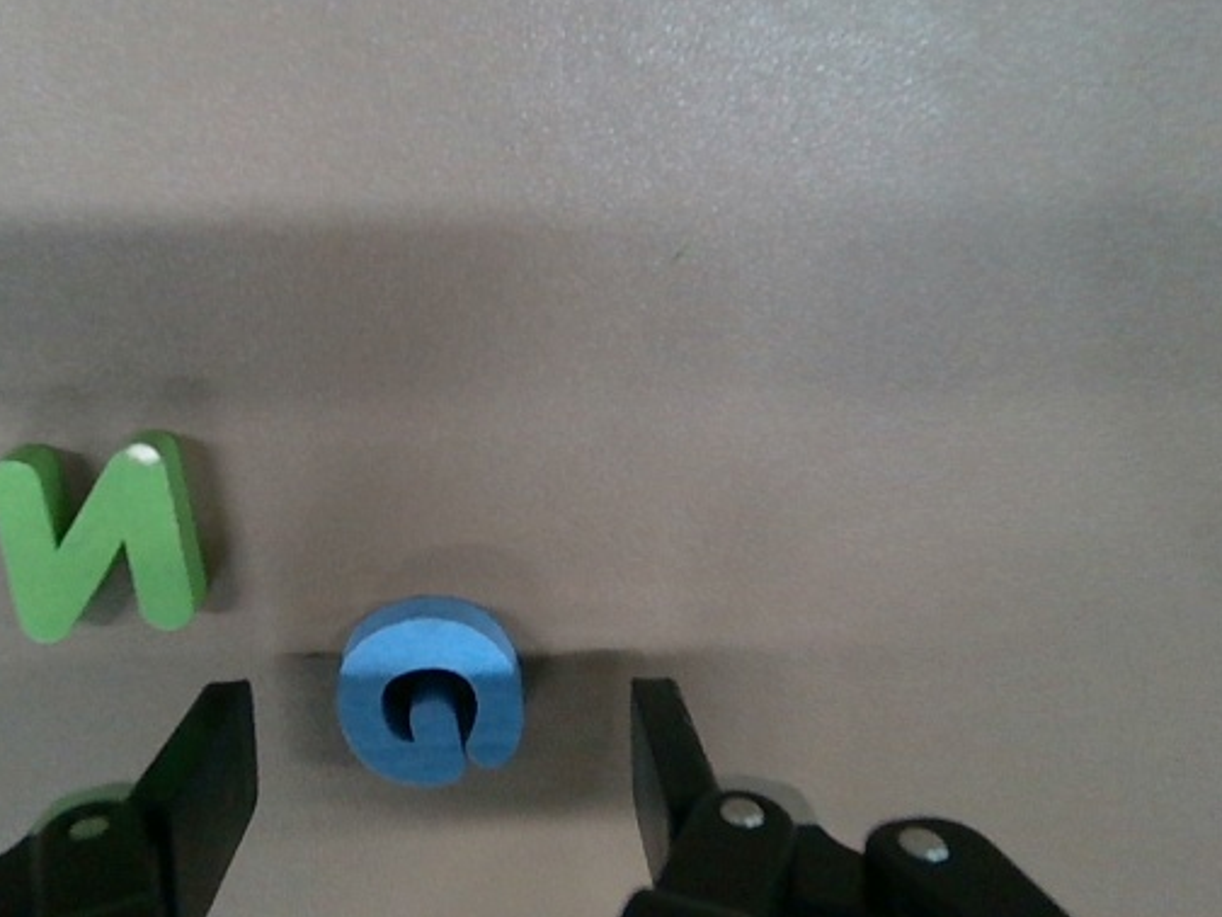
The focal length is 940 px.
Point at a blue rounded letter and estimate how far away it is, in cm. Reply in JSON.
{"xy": [427, 692], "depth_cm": 15.8}
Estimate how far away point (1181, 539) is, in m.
0.159
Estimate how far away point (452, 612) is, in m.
0.155
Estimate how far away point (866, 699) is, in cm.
16.5
